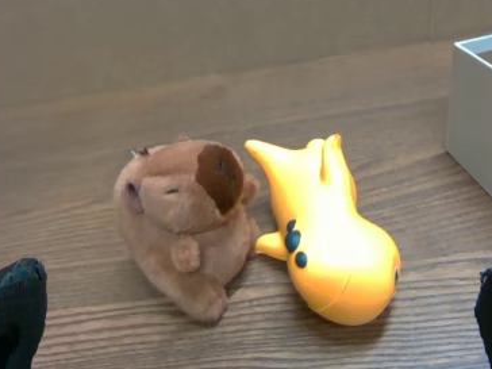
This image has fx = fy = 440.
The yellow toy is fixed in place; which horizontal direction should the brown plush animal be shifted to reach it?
Right.

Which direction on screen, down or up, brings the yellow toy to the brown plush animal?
Up.

